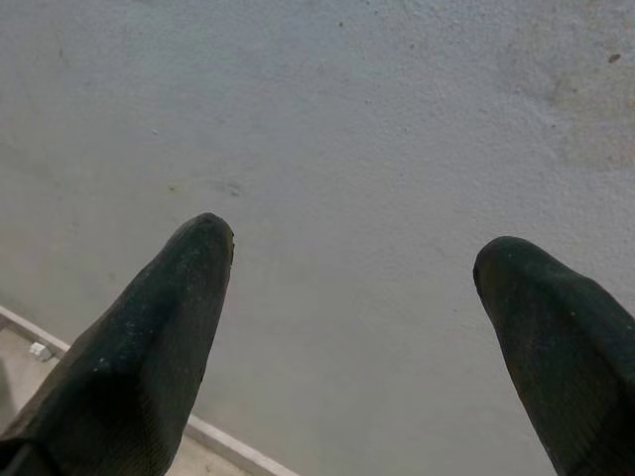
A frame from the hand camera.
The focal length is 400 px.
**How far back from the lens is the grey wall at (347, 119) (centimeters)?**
26.6 centimeters.

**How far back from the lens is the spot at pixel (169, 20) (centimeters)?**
28.5 centimeters.

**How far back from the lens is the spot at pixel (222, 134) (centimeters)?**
32.3 centimeters.

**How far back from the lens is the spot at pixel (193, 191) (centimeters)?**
37.8 centimeters.

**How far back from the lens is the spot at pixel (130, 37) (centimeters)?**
30.8 centimeters.

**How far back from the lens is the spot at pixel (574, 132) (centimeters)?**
21.1 centimeters.

